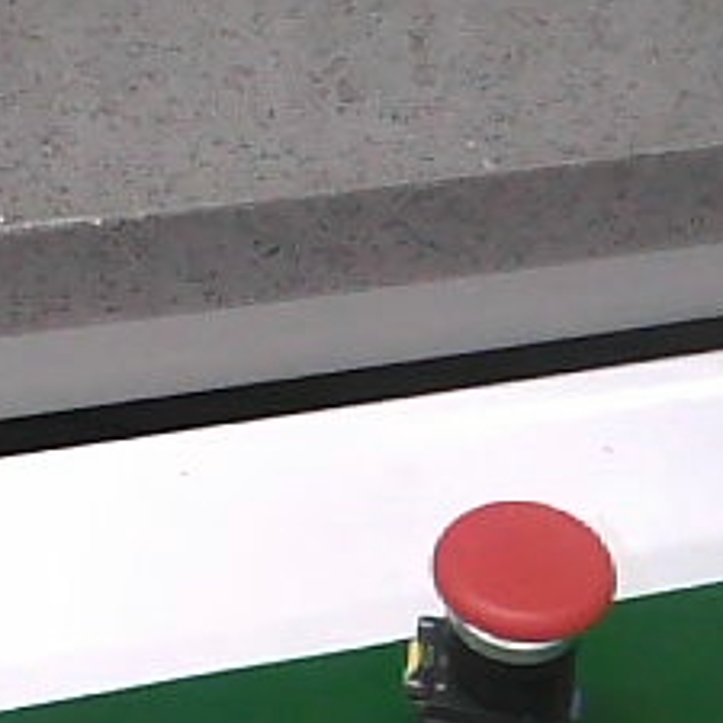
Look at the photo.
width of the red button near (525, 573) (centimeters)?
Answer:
Roughly 3.7 centimeters
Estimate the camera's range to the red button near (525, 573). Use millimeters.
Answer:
Roughly 326 millimeters
